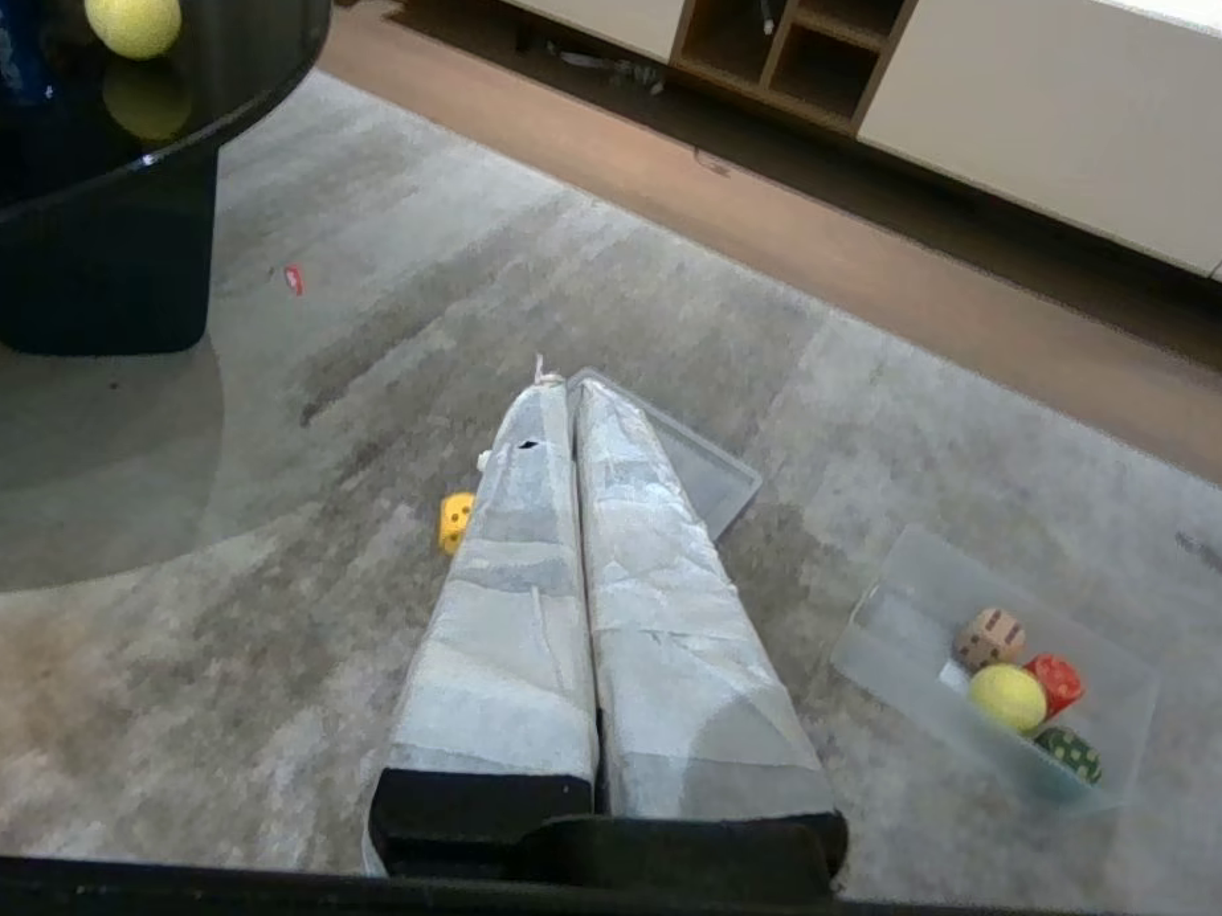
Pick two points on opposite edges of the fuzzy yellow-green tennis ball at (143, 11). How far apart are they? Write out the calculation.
Physical size ≈ 6.4 cm
Edges: (86, 11), (180, 11)
Size in the image = 180 - 86 = 94 px
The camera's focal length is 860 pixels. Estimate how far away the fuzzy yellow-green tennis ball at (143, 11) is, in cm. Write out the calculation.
Depth = focal length × physical size / size in the image = 860 × 6.4 / 94 = 58.6 cm
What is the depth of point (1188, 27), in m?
1.159
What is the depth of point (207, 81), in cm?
63.3
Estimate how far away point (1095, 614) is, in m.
0.951
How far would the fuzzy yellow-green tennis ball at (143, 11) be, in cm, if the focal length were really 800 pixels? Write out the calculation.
Depth = focal length × physical size / size in the image = 800 × 6.4 / 94 = 54.5 cm
